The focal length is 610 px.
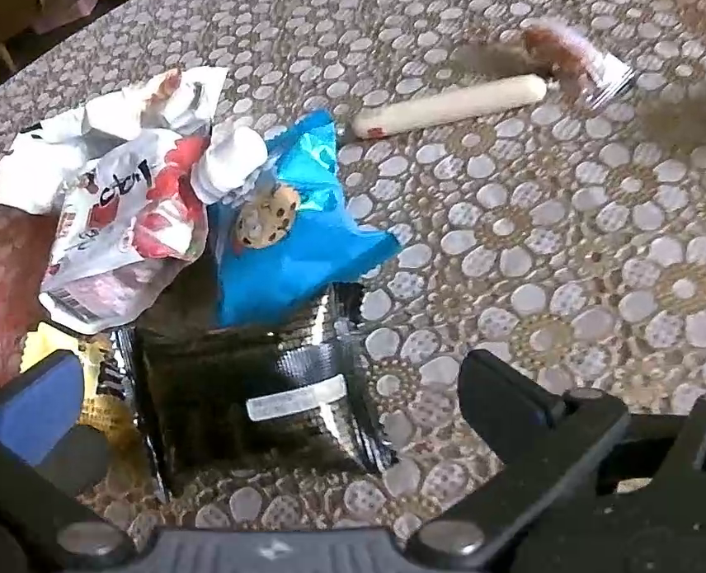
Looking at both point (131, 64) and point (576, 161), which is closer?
point (576, 161)

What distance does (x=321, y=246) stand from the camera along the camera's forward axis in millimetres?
189

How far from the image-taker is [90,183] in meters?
0.25

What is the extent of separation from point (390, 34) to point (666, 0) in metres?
0.14

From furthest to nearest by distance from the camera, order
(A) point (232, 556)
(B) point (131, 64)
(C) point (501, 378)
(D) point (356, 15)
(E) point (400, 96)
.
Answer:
(B) point (131, 64) > (D) point (356, 15) > (E) point (400, 96) > (C) point (501, 378) > (A) point (232, 556)

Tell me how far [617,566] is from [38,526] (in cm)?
6.0

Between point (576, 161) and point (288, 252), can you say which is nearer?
point (288, 252)

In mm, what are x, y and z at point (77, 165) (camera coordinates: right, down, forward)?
(-129, -56, 267)

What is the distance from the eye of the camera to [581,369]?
174 mm

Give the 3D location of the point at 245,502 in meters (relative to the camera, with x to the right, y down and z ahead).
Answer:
(-0.032, 0.068, 0.183)

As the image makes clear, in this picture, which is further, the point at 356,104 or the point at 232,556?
the point at 356,104

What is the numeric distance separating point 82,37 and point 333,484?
16.28 inches

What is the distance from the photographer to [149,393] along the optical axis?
0.18m

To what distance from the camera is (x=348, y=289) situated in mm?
178

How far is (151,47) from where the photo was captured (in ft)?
1.23

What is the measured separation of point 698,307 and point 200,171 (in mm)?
179

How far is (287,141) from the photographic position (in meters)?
0.23

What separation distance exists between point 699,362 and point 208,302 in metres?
0.17

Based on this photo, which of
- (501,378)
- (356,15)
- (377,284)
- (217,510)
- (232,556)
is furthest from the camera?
(356,15)

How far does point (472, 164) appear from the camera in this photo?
230 millimetres

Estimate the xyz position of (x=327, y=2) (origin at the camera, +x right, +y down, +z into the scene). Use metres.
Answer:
(-0.012, -0.164, 0.332)

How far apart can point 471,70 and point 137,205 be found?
15.5 cm

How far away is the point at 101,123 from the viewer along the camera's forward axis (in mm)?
255
